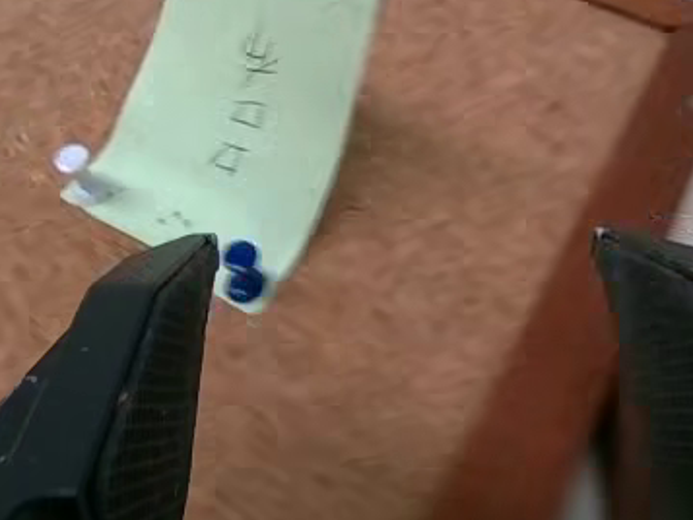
Query: Along the viewing direction, how far away is the pale green note @ (253, 90), in inches?
Result: 6.0in
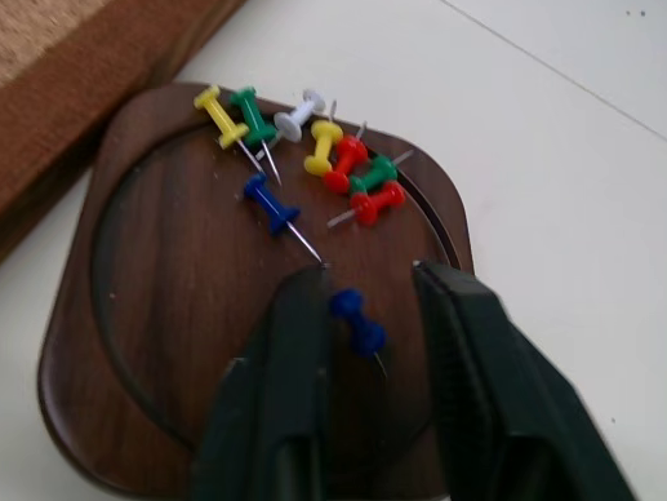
Query: Along the viewing direction, how far away is the tray @ (172, 311), in inches?
Result: 4.0in
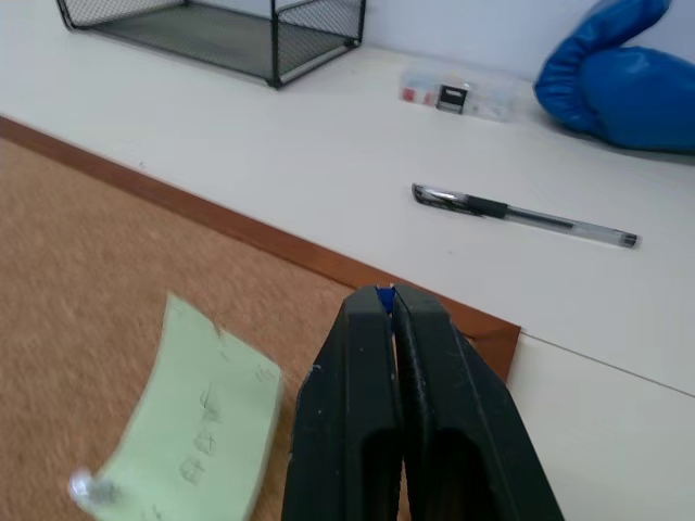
Query: Along the viewing direction, how far away is the point at (543, 263), in inches?
Result: 9.3in
